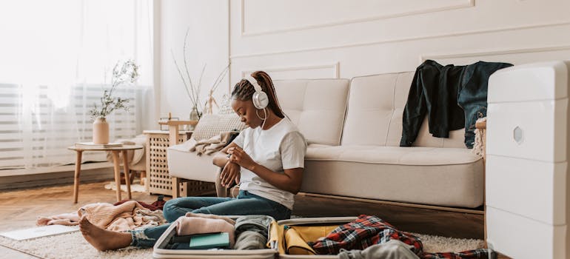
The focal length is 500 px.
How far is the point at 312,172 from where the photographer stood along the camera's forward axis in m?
2.46

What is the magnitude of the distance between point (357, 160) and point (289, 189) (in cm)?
38

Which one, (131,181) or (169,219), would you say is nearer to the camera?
(169,219)

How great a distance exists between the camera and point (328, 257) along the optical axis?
1497 millimetres

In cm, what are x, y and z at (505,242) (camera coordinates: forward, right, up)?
(168, 74, -38)

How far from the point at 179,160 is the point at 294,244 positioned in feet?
5.76

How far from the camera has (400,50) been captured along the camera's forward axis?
3.41 m

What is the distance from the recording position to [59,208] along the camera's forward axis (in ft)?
10.6

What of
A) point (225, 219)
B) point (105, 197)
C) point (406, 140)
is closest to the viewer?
point (225, 219)

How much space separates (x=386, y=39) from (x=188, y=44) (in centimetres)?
208

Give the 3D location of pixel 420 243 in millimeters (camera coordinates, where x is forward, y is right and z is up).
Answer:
(1847, 501, -422)

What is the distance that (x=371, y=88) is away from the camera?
9.95ft

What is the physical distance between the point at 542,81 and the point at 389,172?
0.86 meters

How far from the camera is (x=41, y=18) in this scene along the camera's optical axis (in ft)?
13.5

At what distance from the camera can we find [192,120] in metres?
3.87

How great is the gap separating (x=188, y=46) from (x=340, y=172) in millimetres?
2834

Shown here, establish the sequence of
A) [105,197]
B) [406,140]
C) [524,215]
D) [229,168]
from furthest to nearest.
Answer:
[105,197]
[406,140]
[229,168]
[524,215]

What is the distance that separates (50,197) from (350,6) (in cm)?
262

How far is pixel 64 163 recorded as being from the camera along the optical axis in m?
4.29

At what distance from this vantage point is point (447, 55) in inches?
126

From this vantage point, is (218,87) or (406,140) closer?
(406,140)

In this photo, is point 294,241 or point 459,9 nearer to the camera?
point 294,241

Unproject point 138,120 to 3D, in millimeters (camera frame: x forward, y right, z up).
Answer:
(4941, -1459, 92)
